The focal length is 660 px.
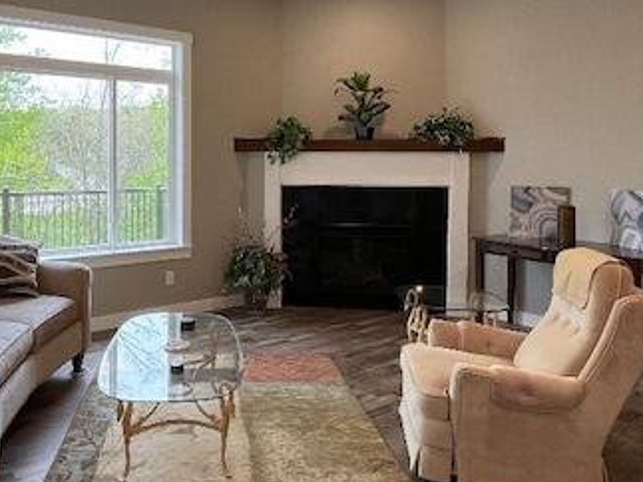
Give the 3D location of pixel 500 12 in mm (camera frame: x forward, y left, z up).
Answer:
(5851, -1484, 1934)

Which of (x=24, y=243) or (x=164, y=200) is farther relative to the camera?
(x=164, y=200)

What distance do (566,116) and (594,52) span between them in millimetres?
499

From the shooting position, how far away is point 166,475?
2761mm

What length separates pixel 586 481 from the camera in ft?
9.26

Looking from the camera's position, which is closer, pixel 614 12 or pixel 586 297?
pixel 586 297

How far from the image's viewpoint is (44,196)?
4.88 meters

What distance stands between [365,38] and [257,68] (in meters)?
1.04

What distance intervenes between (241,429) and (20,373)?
111 cm

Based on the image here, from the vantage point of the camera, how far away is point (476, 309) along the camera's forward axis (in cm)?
392

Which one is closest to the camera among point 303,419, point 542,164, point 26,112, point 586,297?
point 586,297

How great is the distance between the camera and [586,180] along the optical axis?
17.7 feet

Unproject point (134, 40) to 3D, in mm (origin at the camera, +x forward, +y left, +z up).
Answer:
(5326, 1563, 1662)

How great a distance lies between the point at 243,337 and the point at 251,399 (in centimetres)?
138

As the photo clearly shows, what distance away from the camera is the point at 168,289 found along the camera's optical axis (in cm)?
565

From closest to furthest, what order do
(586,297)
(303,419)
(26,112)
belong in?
1. (586,297)
2. (303,419)
3. (26,112)

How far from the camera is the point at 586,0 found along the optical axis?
17.4ft

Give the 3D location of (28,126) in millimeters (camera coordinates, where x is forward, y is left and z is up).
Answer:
(4751, 2217, 867)

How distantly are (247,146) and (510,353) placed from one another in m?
3.34

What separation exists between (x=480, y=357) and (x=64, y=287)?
2.48 metres

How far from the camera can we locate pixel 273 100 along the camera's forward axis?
6.29 metres

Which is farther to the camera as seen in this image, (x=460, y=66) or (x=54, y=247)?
(x=460, y=66)

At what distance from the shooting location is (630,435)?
356 centimetres
